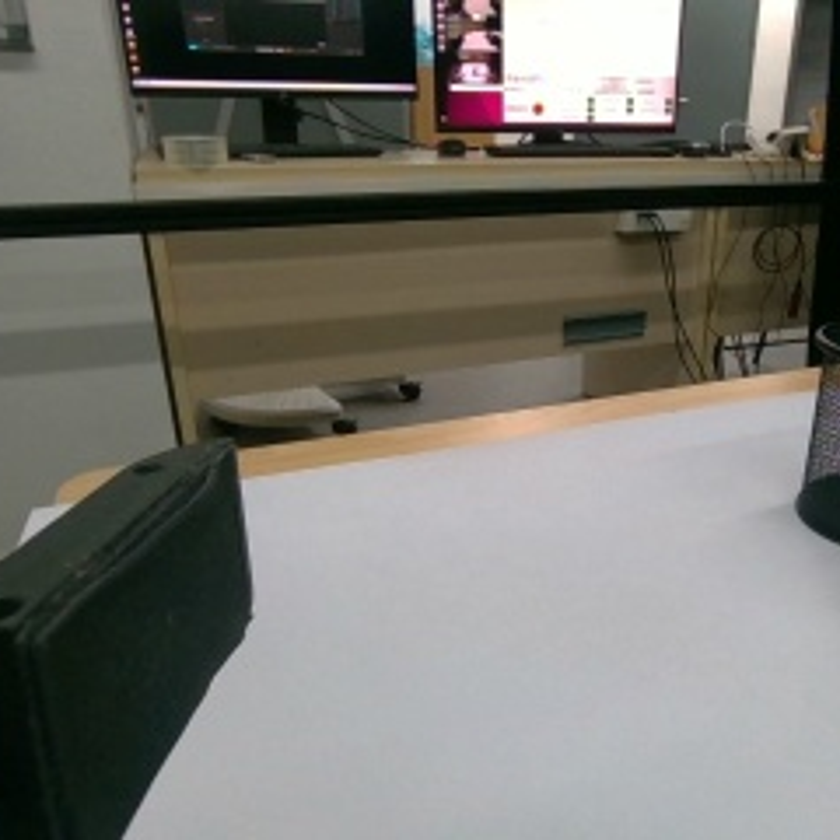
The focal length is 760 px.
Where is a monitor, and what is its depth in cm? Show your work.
Location: (554, 68)
Endpoints: (435, 71), (677, 71)
Apparent size = 677 − 435 = 242 px
Real size ≈ 59.9 cm
Distance = focal length × real size / apparent size = 760 × 59.9 / 242 = 188.1 cm
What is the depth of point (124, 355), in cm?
132.9
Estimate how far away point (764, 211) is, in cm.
176.9
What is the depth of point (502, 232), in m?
1.546
